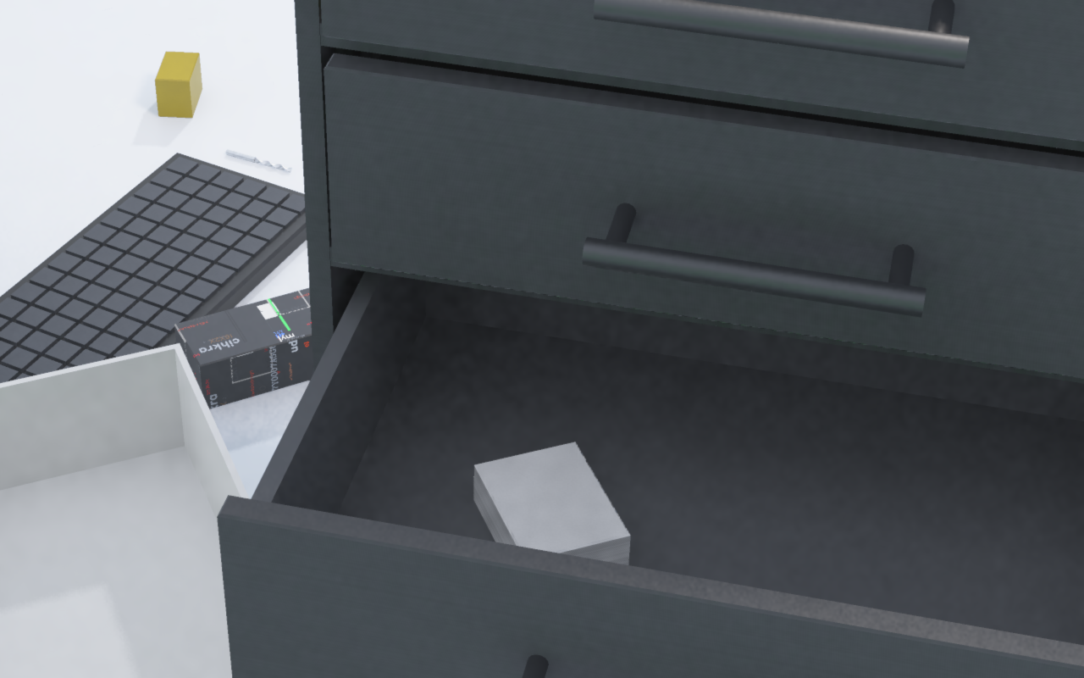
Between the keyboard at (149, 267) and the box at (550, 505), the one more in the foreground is the box.
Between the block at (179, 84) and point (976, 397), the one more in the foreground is point (976, 397).
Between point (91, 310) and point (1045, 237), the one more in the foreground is point (1045, 237).
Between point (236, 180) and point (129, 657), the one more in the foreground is point (129, 657).
